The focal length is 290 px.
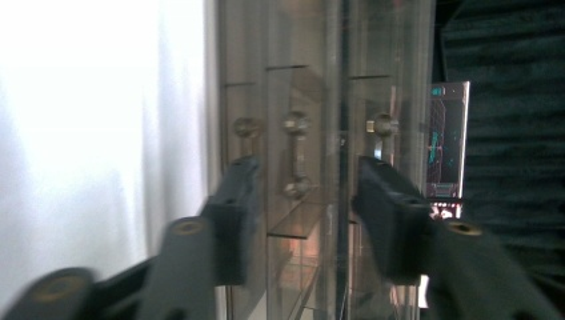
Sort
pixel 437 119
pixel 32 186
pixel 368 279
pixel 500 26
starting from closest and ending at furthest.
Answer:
pixel 32 186, pixel 368 279, pixel 437 119, pixel 500 26

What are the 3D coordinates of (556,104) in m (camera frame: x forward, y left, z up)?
(1.694, -1.614, 0.324)

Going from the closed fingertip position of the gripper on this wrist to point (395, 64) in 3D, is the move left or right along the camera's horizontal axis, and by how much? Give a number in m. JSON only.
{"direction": "right", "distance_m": 0.036}

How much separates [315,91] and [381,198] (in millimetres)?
64

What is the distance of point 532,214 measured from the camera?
1.79 m

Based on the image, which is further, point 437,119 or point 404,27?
point 437,119

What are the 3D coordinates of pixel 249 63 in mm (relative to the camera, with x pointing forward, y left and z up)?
(147, 16, 49)

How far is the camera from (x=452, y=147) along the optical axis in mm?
1541

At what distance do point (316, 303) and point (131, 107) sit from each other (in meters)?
0.12

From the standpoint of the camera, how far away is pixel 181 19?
0.13 metres

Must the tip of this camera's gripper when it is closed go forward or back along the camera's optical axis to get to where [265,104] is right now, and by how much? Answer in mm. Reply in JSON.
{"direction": "forward", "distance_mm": 27}

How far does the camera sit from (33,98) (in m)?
0.07

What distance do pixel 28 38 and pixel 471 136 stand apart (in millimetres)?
2171

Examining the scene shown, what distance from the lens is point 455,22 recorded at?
1.78 m

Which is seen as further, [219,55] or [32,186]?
[219,55]

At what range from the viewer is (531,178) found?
177.1 centimetres

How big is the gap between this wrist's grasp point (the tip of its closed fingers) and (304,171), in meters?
0.02

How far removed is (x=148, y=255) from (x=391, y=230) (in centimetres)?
9.1

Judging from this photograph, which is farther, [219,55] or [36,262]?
[219,55]

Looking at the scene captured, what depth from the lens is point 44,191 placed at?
76mm

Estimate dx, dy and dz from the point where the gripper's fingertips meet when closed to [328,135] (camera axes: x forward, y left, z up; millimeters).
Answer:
(14, -11, 17)

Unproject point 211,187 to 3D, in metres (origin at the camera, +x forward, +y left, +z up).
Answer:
(0.156, 0.038, -0.015)

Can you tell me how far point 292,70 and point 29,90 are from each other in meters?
0.09

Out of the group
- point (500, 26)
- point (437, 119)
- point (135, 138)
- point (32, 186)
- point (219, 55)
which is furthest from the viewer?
point (500, 26)

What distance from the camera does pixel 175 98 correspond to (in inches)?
4.97

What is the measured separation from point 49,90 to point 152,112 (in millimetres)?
39

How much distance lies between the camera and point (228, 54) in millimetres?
155
